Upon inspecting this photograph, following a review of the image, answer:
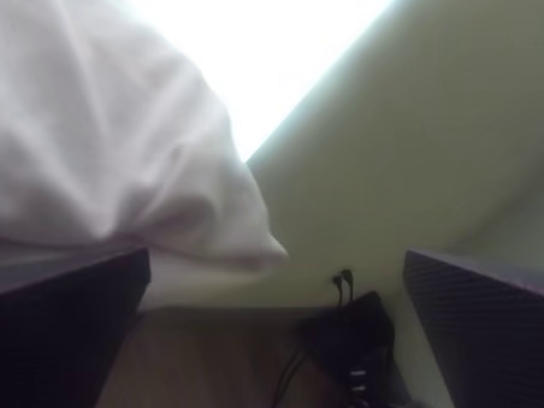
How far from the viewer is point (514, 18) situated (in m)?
0.532

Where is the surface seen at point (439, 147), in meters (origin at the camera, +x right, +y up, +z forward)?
(0.328, 0.105, 0.757)

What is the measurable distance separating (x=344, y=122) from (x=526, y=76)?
0.388m

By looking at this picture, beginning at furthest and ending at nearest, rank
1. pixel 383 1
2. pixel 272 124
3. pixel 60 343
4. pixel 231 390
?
pixel 231 390, pixel 272 124, pixel 383 1, pixel 60 343

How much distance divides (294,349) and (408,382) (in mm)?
424

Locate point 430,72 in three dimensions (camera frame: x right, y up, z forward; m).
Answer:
(0.248, 0.200, 0.588)

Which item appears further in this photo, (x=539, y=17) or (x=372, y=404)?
(x=372, y=404)

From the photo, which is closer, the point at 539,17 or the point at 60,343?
the point at 60,343

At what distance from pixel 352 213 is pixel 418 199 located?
165 millimetres

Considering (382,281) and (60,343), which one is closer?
(60,343)

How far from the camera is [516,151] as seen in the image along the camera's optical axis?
33.88 inches

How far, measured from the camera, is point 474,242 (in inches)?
47.21

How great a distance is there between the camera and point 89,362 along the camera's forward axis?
0.077 m

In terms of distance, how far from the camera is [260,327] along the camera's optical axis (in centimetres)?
128.8

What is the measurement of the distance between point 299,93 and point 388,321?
40.58 inches

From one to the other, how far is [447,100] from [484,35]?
137 mm

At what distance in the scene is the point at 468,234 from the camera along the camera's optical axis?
1.184 meters

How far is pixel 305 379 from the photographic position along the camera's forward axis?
1249 mm

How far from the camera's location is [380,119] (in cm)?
64.7

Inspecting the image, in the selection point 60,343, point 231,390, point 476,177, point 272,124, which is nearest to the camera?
point 60,343

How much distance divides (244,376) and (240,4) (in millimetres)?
1064

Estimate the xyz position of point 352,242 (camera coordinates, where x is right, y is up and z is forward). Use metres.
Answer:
(0.191, -0.095, 0.983)

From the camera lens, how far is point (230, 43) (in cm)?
46.3
